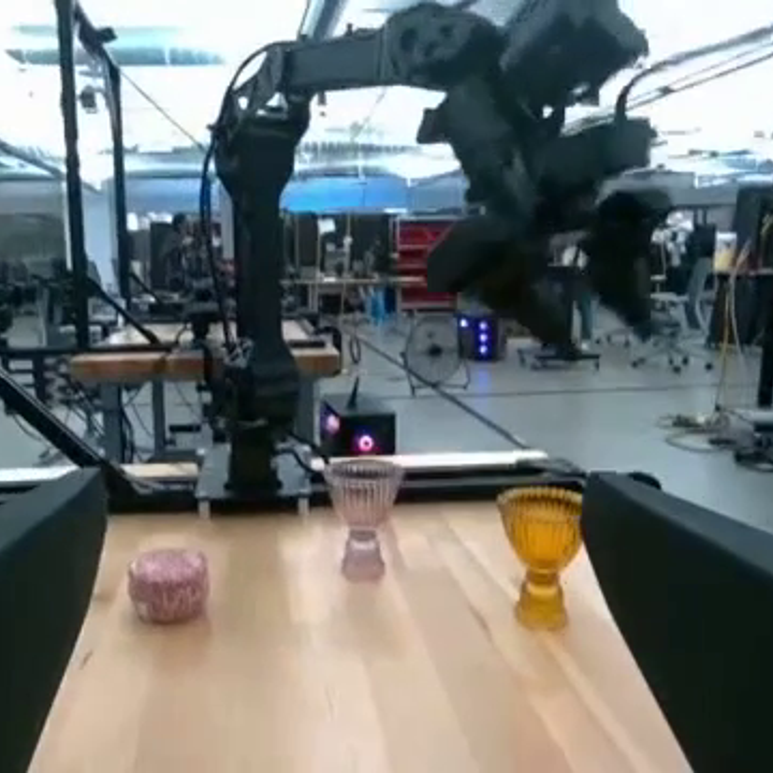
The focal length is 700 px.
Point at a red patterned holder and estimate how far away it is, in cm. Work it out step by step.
Pixel: (168, 572)
Edge pixels: (129, 587), (209, 587)
Apparent size = 209 − 129 = 80 px
Real size ≈ 6.0 cm
Distance = focal length × real size / apparent size = 700 × 6.0 / 80 = 52.5 cm
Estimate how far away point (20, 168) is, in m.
4.884
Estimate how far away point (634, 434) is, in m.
4.050
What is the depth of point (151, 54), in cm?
451.0
